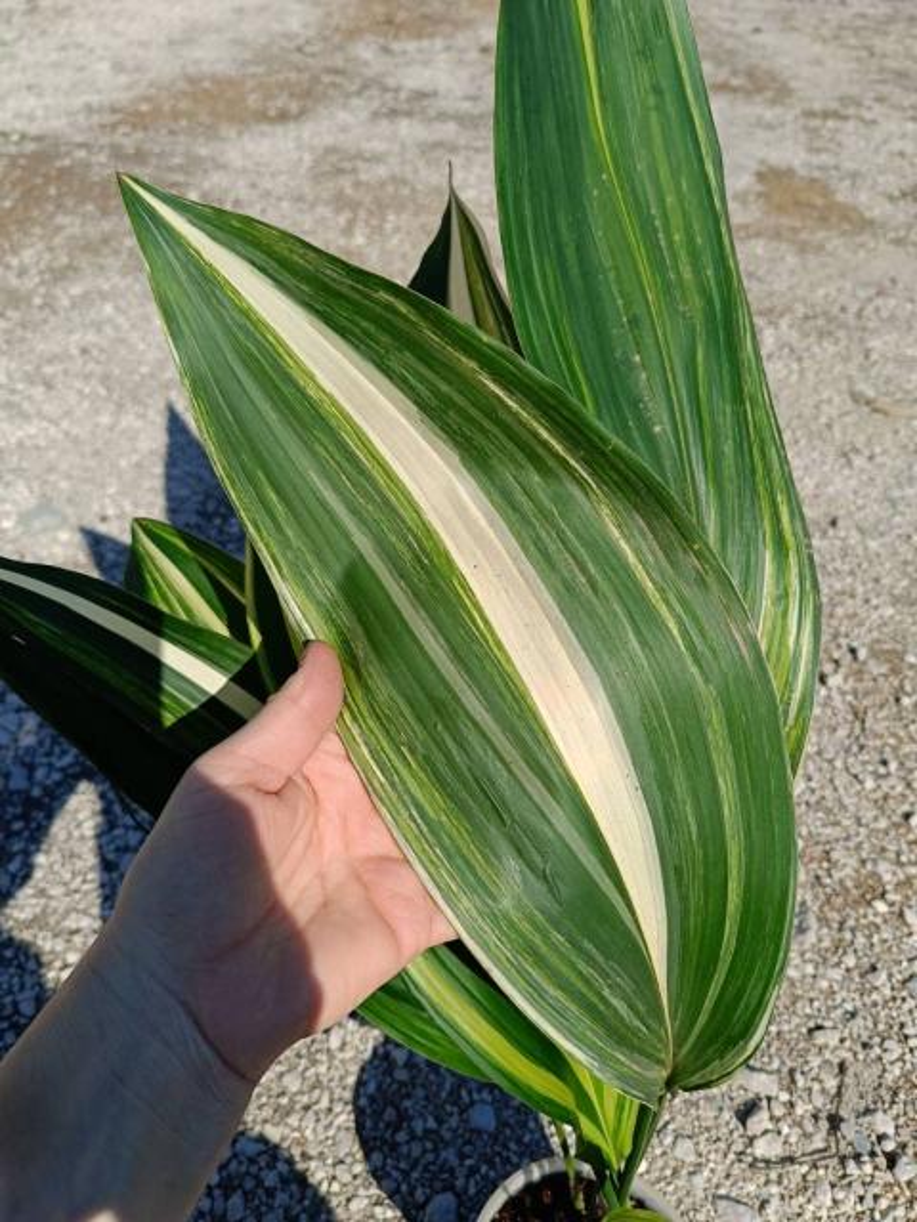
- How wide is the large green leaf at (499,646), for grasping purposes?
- 11.4 centimeters
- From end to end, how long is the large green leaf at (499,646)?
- I'd say 30.0 centimeters.
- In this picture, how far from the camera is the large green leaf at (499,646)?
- Close to 45.4 centimeters.
